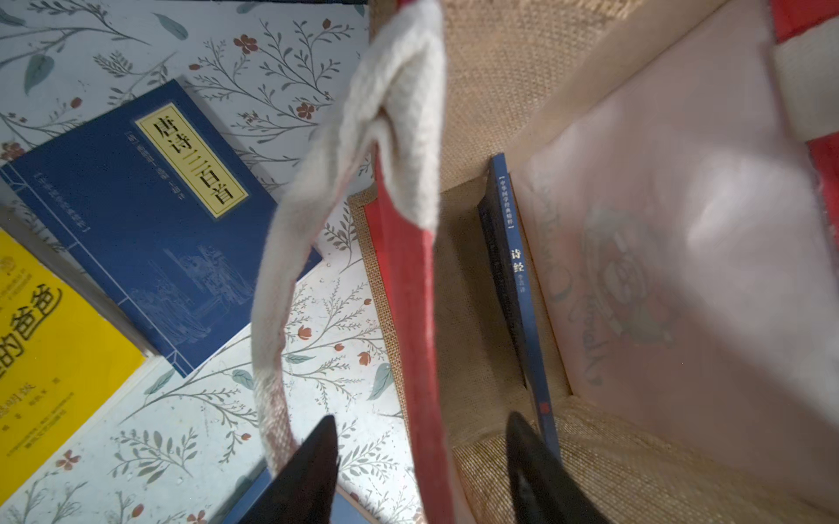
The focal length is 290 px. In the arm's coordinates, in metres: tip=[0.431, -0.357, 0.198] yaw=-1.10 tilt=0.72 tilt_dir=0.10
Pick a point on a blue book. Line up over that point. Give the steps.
Blue book: pixel (141, 188)
Where the gripper would land: (359, 362)
Error right in the image: about -0.170 m
Error up in the image: about 0.127 m
Image right, in the arm's axes = (cos(yaw), sin(yaw)) = (cos(-1.10), sin(-1.10)) = (0.454, -0.891)
Image up, in the arm's axes = (-sin(yaw), cos(yaw)) = (0.891, 0.454)
Move = error right * image right + error up * image up = -0.170 * (0.454, -0.891) + 0.127 * (0.891, 0.454) = (0.036, 0.209) m
Goal = tip + move = (0.431, -0.357) + (0.036, 0.209) = (0.467, -0.148) m
Length of the move = sqrt(0.036^2 + 0.209^2) = 0.212 m
Lined up before moving (within 0.02 m)? 0.212 >= 0.02, so no
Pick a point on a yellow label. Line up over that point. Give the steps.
Yellow label: pixel (188, 153)
Where the gripper would land: (359, 362)
Error right in the image: about -0.143 m
Error up in the image: about 0.158 m
Image right, in the arm's axes = (cos(yaw), sin(yaw)) = (cos(-1.10), sin(-1.10)) = (0.454, -0.891)
Image up, in the arm's axes = (-sin(yaw), cos(yaw)) = (0.891, 0.454)
Move = error right * image right + error up * image up = -0.143 * (0.454, -0.891) + 0.158 * (0.891, 0.454) = (0.076, 0.199) m
Goal = tip + move = (0.431, -0.357) + (0.076, 0.199) = (0.507, -0.158) m
Length of the move = sqrt(0.076^2 + 0.199^2) = 0.213 m
Lined up before moving (within 0.02 m)? 0.213 >= 0.02, so no
